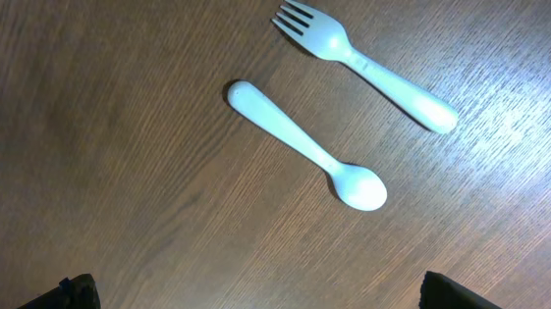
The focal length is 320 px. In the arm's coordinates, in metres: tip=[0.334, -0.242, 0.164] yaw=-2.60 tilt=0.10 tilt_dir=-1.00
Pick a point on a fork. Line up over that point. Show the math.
Fork: at (316, 30)
Going straight down, the gripper lands at: (253, 148)
Gap right in the image: about 0.043 m
Gap up in the image: about 0.087 m
Image right, in the arm's axes = (cos(yaw), sin(yaw)) = (cos(-2.60), sin(-2.60)) = (-0.857, -0.516)
Image up, in the arm's axes = (-sin(yaw), cos(yaw)) = (0.516, -0.857)
Move = gap right * image right + gap up * image up = 0.043 * (-0.857, -0.516) + 0.087 * (0.516, -0.857) = (0.008, -0.097) m
Goal = tip + move = (0.334, -0.242) + (0.008, -0.097) = (0.342, -0.339) m
Length of the move = sqrt(0.008^2 + (-0.097)^2) = 0.097 m
Lined up already (within 0.02 m)? 0.097 >= 0.02, so no
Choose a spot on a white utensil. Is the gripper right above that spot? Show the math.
White utensil: at (359, 187)
Going straight down, the gripper lands at: (253, 148)
Gap right in the image: about 0.087 m
Gap up in the image: about -0.030 m
Image right, in the arm's axes = (cos(yaw), sin(yaw)) = (cos(-2.60), sin(-2.60)) = (-0.857, -0.516)
Image up, in the arm's axes = (-sin(yaw), cos(yaw)) = (0.516, -0.857)
Move = gap right * image right + gap up * image up = 0.087 * (-0.857, -0.516) + (-0.030) * (0.516, -0.857) = (-0.090, -0.019) m
Goal = tip + move = (0.334, -0.242) + (-0.090, -0.019) = (0.244, -0.261) m
Length of the move = sqrt((-0.090)^2 + (-0.019)^2) = 0.092 m
Lined up (within 0.02 m)? 0.092 >= 0.02, so no
